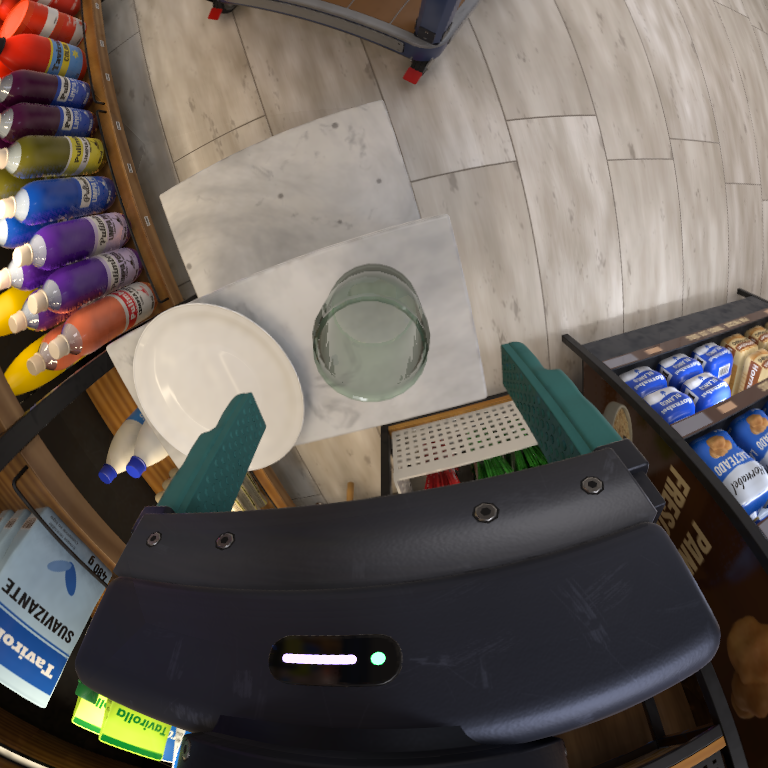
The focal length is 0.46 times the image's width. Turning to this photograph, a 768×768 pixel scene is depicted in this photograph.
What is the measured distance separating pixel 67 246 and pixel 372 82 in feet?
2.202

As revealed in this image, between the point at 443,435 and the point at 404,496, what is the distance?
0.767m

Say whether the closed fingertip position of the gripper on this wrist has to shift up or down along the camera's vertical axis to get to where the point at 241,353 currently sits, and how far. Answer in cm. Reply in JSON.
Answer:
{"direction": "up", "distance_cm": 3.1}

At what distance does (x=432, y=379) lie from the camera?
346mm

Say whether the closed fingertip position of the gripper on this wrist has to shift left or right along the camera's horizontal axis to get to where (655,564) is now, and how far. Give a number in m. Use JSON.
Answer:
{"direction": "right", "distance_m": 0.044}

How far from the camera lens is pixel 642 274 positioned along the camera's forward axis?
75.9 centimetres

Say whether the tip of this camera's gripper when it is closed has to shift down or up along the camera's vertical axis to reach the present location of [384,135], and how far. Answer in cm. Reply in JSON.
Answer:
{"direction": "up", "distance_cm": 37.0}

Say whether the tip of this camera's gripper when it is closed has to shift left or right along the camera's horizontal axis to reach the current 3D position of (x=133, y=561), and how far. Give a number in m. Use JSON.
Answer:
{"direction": "left", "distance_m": 0.052}

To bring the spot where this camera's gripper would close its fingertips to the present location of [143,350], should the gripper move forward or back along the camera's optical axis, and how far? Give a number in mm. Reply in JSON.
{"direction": "forward", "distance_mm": 154}

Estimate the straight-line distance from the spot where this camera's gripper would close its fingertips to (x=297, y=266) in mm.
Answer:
188

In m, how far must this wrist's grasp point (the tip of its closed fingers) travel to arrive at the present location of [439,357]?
0.192

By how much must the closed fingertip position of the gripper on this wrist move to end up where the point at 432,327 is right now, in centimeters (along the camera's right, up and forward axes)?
(4.8, 5.4, 16.7)

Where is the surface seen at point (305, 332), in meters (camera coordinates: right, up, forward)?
(-0.073, 0.048, 0.321)

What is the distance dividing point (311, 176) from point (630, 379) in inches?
28.82

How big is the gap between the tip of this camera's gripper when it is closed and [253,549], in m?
0.101

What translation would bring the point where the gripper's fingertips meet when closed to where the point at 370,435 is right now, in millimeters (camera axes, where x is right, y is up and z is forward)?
(-35, -144, 840)

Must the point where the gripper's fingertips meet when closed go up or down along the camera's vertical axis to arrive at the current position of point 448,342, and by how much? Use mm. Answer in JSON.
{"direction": "up", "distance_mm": 41}

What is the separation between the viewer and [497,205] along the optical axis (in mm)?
700

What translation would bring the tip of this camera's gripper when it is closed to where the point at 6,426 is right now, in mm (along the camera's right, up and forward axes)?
(-418, -46, 76)

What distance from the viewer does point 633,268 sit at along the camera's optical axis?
75.3 cm
